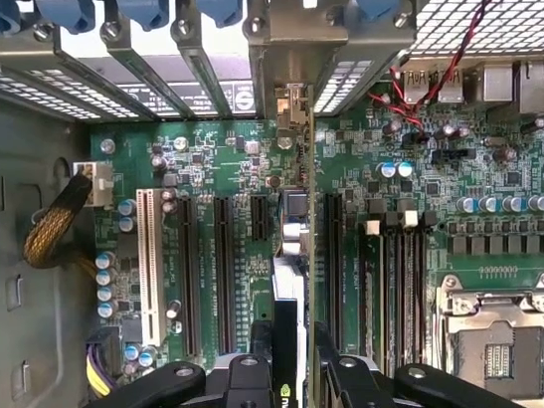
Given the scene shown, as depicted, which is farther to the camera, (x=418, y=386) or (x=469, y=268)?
(x=469, y=268)

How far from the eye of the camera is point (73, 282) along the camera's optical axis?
20.5cm

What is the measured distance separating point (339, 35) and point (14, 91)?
0.121 m

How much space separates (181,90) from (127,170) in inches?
3.09

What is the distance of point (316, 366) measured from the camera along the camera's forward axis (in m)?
0.127

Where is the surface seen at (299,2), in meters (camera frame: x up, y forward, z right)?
(0.055, 0.109, 0.008)

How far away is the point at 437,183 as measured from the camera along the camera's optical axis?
22.2 centimetres

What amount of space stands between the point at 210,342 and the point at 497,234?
0.572 feet

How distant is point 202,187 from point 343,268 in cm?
9.1

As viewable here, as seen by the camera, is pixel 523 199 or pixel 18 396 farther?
pixel 523 199

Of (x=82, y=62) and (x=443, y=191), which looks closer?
(x=82, y=62)

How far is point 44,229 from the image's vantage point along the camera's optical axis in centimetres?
15.3

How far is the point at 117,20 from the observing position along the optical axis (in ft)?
0.357

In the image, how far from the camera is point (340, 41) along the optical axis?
11.1cm

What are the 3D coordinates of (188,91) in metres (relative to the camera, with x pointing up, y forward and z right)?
(0.046, 0.162, -0.034)

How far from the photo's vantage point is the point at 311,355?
0.447 ft

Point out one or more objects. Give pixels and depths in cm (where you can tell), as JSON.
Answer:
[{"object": "processor socket", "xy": [501, 348], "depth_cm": 22.5}, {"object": "gpu", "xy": [290, 269]}]

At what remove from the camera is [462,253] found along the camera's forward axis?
22.2 cm
